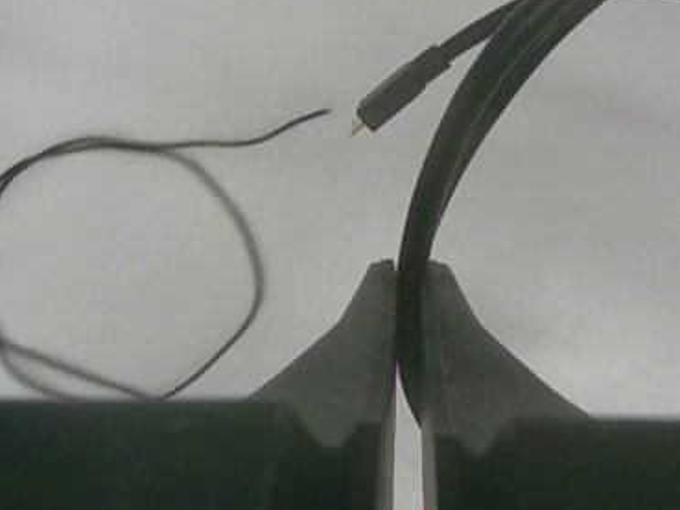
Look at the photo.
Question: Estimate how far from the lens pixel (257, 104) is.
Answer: approx. 17.7 inches

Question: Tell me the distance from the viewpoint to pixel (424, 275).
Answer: approx. 5.4 inches

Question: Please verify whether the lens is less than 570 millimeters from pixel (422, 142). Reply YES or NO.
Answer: YES

